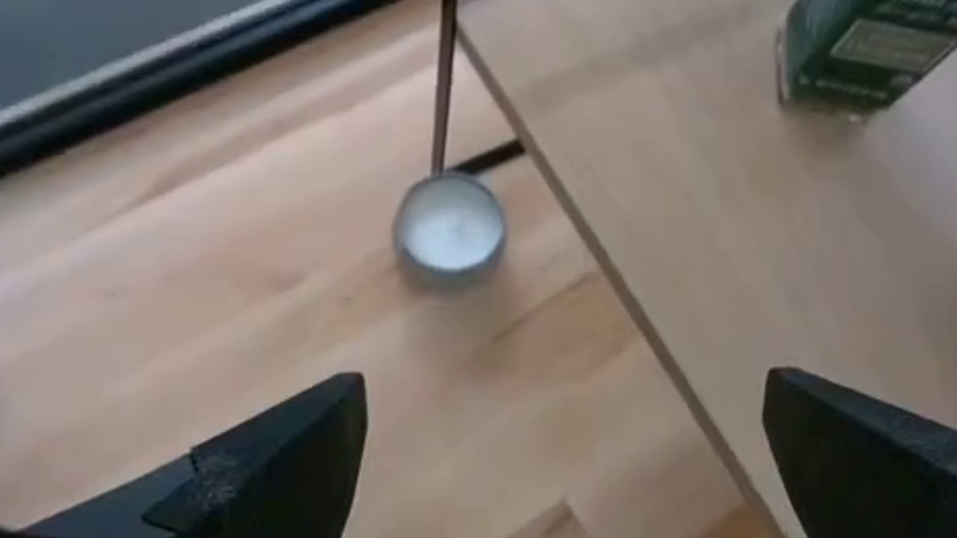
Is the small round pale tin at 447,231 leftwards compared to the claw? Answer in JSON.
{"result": true}
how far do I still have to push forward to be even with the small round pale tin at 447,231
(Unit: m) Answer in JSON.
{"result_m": 0.248}
